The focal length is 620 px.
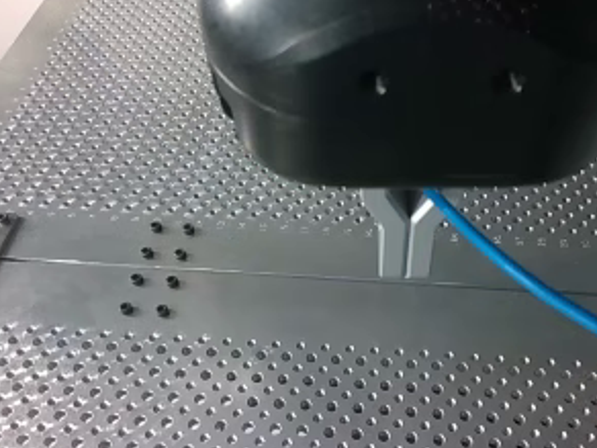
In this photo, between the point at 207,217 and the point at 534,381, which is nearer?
the point at 534,381

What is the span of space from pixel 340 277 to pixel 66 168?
12.11 inches

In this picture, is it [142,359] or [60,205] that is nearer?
[142,359]

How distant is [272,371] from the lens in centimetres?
48.7

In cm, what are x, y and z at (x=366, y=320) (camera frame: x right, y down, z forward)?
(5.7, 8.0, 51.2)

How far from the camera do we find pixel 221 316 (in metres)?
0.525

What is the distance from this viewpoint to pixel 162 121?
69.5 centimetres

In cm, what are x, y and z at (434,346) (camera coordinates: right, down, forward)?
(11.0, 9.9, 49.2)

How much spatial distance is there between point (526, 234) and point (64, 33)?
61.4cm

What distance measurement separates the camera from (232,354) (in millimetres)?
501

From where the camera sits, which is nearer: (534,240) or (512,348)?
(512,348)

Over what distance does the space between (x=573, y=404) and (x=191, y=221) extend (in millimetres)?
368

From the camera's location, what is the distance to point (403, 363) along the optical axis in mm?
483

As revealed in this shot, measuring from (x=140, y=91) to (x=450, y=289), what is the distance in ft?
1.400

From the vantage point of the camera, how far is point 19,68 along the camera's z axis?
772 millimetres

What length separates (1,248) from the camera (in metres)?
0.584

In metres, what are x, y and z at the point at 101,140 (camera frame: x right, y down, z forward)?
(-0.206, -0.088, 0.681)

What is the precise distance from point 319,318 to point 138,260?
0.572 feet

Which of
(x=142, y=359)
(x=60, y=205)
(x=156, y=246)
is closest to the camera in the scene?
(x=142, y=359)

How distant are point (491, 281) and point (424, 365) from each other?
105mm

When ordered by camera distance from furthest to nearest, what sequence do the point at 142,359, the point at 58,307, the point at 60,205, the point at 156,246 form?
the point at 60,205, the point at 156,246, the point at 58,307, the point at 142,359

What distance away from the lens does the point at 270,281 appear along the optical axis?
54.5 centimetres

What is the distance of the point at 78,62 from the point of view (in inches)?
30.52
